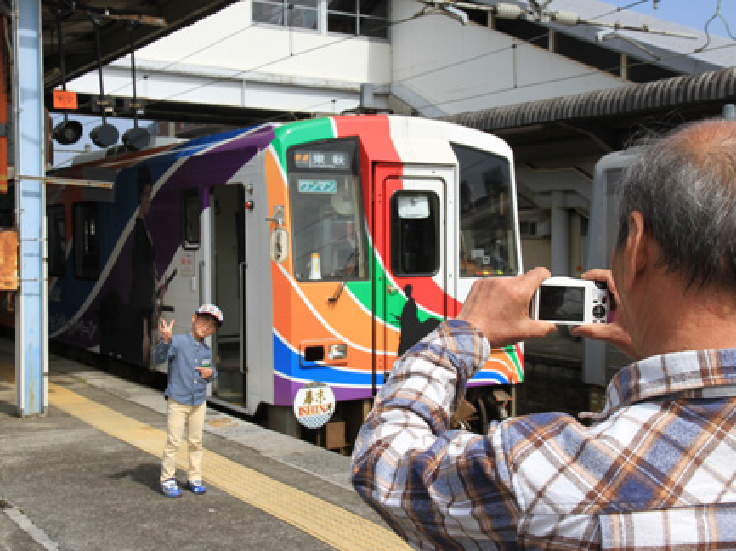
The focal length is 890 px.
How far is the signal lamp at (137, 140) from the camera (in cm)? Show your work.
Endpoints: (121, 138), (150, 138)
Actual size ≈ 32.6 cm
Size in the image = 150 − 121 = 29 px
Depth = focal length × actual size / size in the image = 890 × 32.6 / 29 = 1000.5 cm
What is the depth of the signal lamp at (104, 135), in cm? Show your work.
Endpoints: (89, 135), (119, 136)
Actual size ≈ 34.0 cm
Size in the image = √((119 − 89)² + (136 − 135)²) = 30 px
Depth = focal length × actual size / size in the image = 890 × 34.0 / 30 = 1008.7 cm
